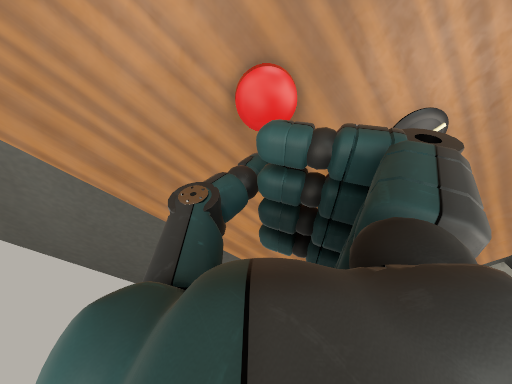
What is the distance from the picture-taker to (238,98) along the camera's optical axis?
0.929 ft

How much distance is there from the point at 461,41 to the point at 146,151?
0.51m

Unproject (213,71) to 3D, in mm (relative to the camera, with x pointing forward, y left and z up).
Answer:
(283, 62, 177)

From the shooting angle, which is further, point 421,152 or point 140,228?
point 140,228

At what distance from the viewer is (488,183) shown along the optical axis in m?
0.42

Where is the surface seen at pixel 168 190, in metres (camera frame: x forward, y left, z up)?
(0.426, 0.193, 0.003)

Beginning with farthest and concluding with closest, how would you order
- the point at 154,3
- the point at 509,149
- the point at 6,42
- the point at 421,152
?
the point at 509,149, the point at 6,42, the point at 154,3, the point at 421,152

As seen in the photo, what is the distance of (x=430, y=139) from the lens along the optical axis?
0.306 ft

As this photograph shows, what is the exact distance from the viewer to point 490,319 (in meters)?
0.03

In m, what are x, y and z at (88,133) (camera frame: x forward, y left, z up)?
(0.343, 0.297, 0.104)

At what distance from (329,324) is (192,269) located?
0.07m

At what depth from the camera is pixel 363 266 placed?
0.05 meters

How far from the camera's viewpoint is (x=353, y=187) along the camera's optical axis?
0.10 meters

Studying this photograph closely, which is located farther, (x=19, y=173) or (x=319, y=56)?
(x=19, y=173)

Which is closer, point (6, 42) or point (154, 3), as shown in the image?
point (154, 3)

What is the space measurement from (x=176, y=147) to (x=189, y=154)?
0.03m

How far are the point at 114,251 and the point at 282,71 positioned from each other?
2426mm

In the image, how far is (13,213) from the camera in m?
1.64

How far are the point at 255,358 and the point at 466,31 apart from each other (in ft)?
1.41

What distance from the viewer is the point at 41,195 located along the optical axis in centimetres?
151.4

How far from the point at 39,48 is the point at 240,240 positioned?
502mm

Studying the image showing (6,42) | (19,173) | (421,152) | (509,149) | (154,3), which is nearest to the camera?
(421,152)

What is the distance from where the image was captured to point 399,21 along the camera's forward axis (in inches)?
9.81
